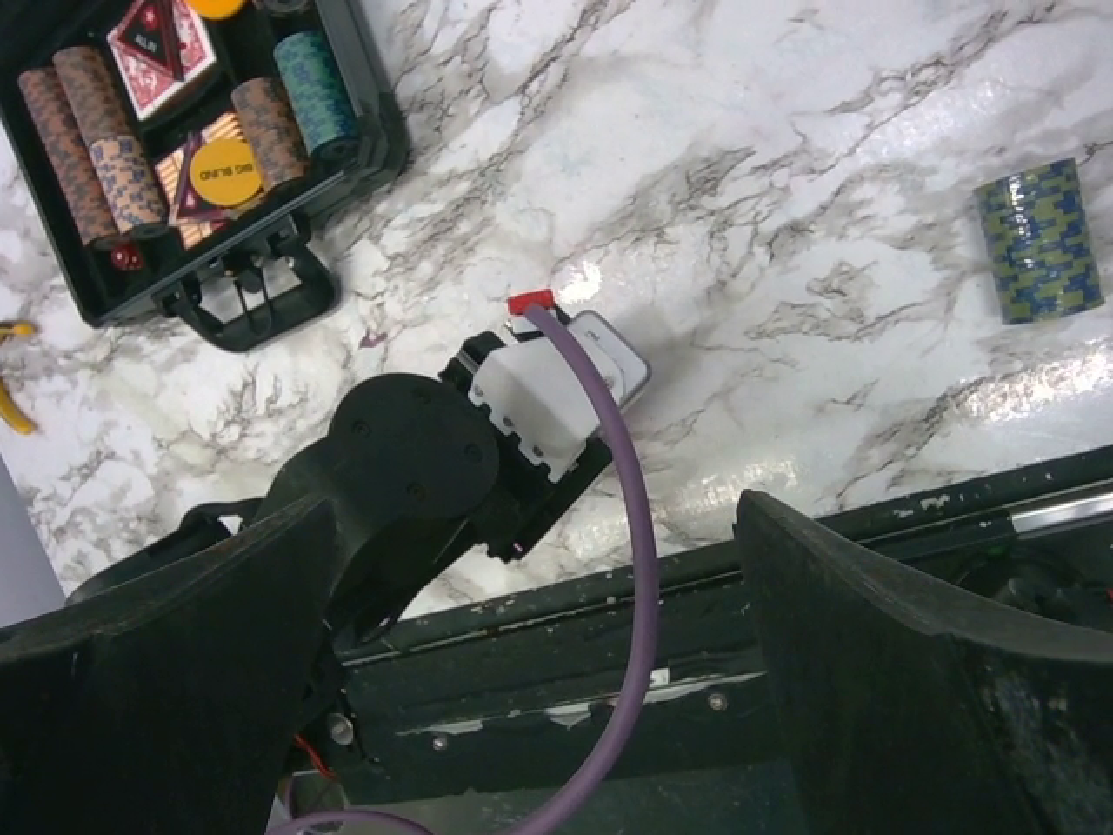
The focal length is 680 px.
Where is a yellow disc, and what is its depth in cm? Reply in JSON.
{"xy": [226, 178], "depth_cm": 46.1}
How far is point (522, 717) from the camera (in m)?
0.514
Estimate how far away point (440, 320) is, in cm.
47.0
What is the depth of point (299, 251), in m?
0.462
